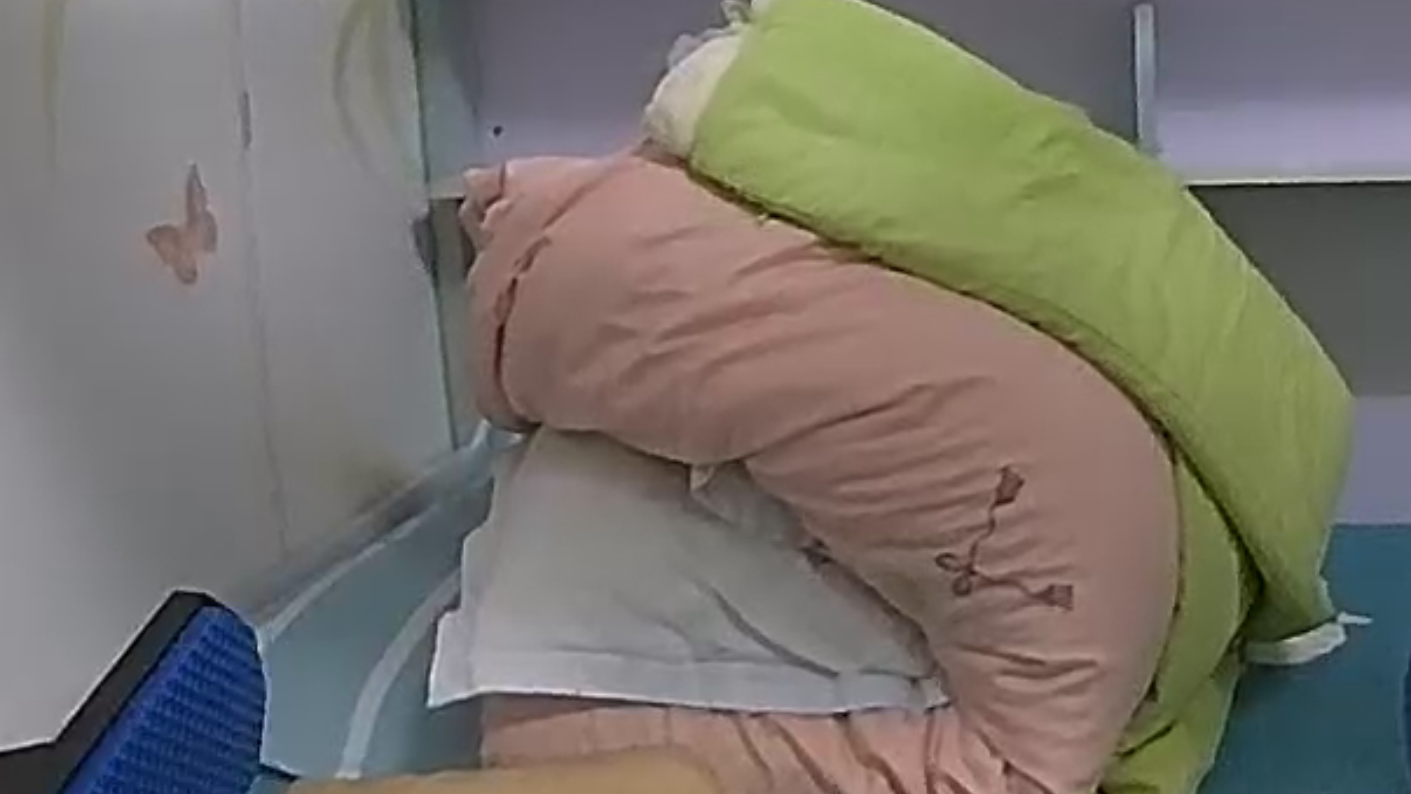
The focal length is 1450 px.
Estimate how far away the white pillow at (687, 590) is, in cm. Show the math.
Physical span ≈ 16.5 cm
Edges: (685, 708), (691, 471)
Span in the image = √((691 - 685)² + (708 - 471)²) = 237 px
Depth = focal length × physical span / span in the image = 1450 × 16.5 / 237 = 100.9 cm
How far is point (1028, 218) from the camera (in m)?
1.023
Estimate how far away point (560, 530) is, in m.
0.993
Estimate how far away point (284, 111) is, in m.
1.257
